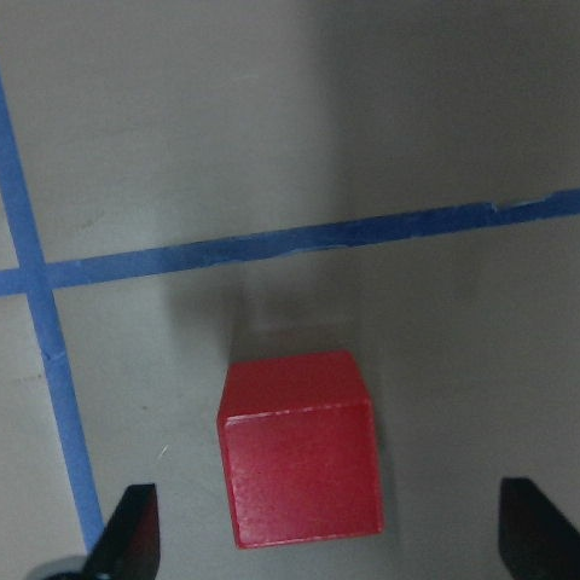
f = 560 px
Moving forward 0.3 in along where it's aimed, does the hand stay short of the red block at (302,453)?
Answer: Yep
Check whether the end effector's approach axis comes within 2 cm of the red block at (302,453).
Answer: Yep
